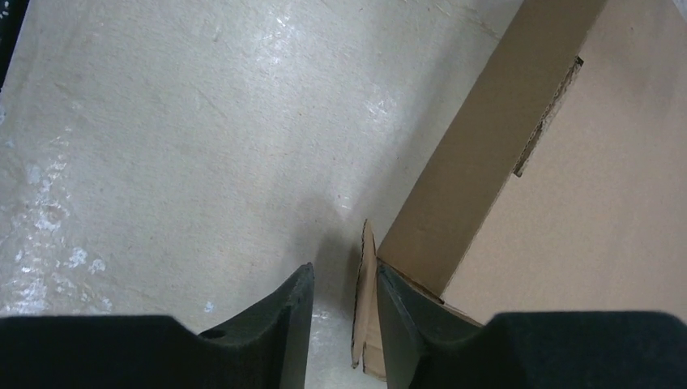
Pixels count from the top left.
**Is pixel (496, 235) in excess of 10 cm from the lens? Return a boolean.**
True

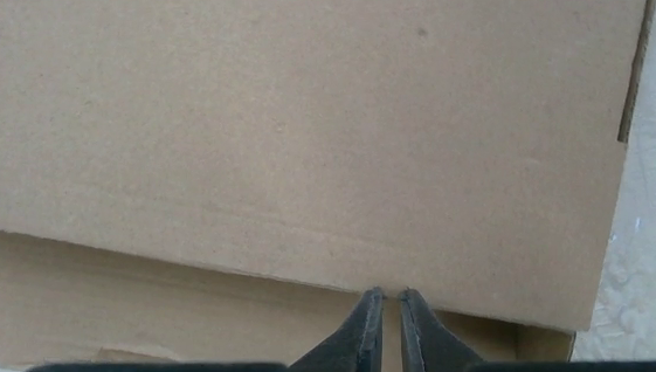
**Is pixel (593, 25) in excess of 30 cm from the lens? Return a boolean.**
False

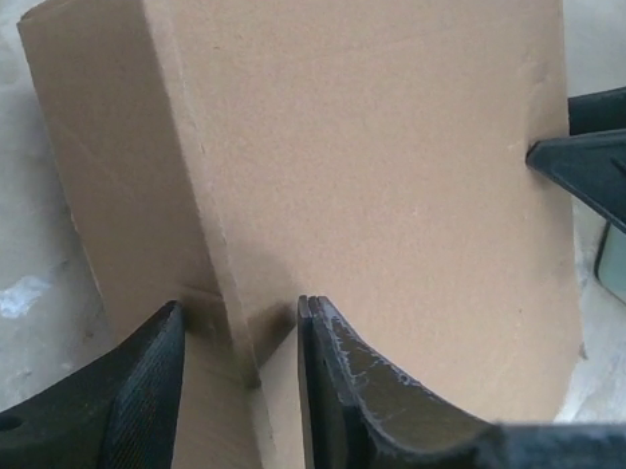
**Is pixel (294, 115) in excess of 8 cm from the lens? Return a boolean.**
True

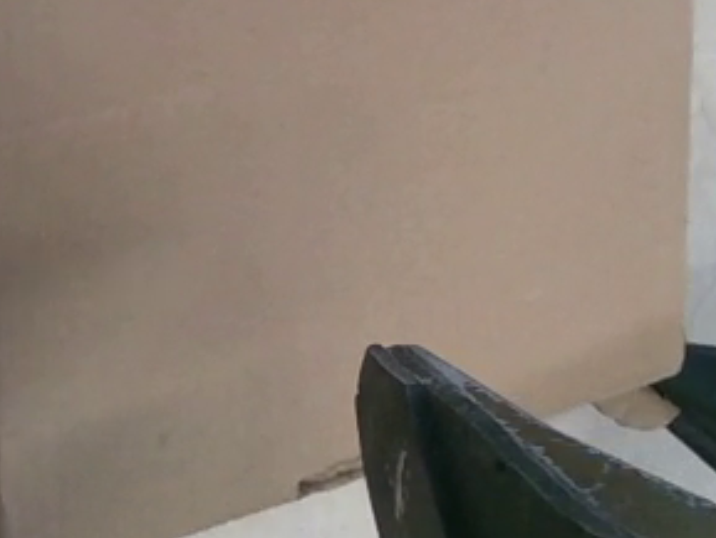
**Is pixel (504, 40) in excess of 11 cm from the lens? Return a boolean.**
True

